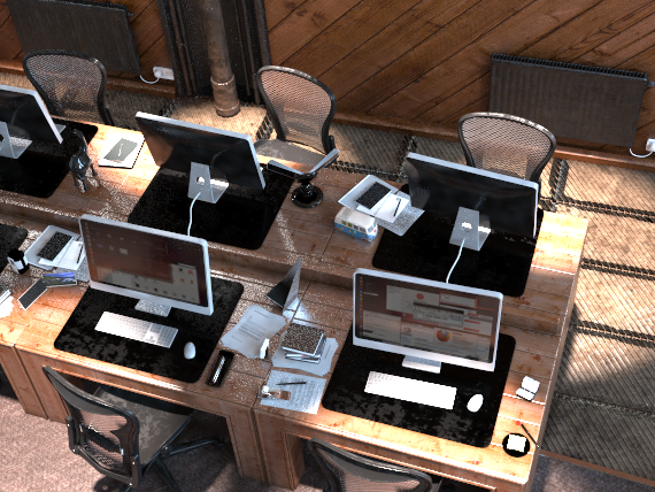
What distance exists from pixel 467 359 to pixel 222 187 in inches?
76.2

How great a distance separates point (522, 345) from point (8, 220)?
10.1ft

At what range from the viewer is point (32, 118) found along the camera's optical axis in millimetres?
6176

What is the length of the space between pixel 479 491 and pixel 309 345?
1.26 m

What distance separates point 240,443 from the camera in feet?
17.7

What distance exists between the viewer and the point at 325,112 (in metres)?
6.37

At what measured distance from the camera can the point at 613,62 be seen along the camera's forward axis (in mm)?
6556

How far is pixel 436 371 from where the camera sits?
16.9 ft

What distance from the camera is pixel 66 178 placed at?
629 centimetres

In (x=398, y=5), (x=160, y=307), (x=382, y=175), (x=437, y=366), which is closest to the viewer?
(x=437, y=366)

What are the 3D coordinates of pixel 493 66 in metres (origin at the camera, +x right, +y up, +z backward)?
(1.11, 1.20, -6.75)

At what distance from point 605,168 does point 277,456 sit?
10.7ft

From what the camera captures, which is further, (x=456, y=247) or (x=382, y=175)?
(x=382, y=175)

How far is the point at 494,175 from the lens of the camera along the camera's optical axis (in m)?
5.28

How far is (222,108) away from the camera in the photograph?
25.1ft

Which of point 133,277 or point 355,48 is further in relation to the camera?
point 355,48

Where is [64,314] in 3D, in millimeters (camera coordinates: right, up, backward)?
(-1429, -371, -5561)

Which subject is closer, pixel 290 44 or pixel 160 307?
pixel 160 307

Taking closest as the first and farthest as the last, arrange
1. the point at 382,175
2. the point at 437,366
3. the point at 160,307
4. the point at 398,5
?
the point at 437,366 → the point at 160,307 → the point at 398,5 → the point at 382,175

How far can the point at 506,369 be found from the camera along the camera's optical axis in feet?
16.8

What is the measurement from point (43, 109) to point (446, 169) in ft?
8.16

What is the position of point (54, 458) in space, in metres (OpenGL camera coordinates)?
(-1.54, -1.20, -5.81)

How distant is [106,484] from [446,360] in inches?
80.8
